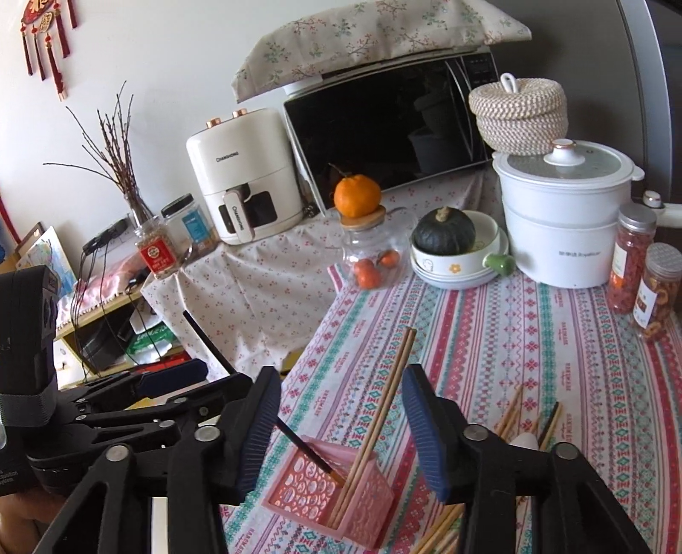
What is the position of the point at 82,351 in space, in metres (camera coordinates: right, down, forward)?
(-0.922, 0.230, 0.813)

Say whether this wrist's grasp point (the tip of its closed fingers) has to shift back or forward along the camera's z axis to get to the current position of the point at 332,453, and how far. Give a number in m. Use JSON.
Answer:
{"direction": "forward", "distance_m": 0.115}

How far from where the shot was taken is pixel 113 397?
16.0cm

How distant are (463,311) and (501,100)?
0.333m

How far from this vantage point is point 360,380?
1.376 feet

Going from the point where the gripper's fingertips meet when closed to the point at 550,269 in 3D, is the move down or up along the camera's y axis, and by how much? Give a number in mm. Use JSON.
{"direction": "up", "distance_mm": 62}

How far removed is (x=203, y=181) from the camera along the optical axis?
66.7 cm

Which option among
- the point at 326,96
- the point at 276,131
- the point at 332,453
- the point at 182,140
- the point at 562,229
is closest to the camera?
the point at 332,453

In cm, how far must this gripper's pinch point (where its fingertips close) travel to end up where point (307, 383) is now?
33.7

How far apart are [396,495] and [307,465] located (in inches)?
4.06

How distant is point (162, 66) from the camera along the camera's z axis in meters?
0.673

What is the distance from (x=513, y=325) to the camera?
1.312 feet

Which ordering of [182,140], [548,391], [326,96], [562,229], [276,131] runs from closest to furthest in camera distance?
[548,391] → [562,229] → [326,96] → [276,131] → [182,140]

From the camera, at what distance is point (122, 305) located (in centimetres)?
76.5

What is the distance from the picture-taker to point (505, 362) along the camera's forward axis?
1.178 feet

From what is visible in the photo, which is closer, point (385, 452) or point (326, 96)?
point (385, 452)

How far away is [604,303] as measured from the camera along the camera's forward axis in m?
0.352

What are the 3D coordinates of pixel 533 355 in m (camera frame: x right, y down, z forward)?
(0.245, 0.089, 0.346)

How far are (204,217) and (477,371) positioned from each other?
71.1cm

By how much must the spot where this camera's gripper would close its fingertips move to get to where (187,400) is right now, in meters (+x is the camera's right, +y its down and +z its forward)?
(-0.081, 0.022, 0.012)

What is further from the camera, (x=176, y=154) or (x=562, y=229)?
(x=176, y=154)

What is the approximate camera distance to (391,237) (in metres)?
0.567

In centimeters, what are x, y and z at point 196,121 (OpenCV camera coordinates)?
(-44.5, -50.3, 78.9)

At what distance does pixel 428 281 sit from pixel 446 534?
0.384m

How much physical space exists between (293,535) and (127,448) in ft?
0.970

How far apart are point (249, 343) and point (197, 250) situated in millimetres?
276
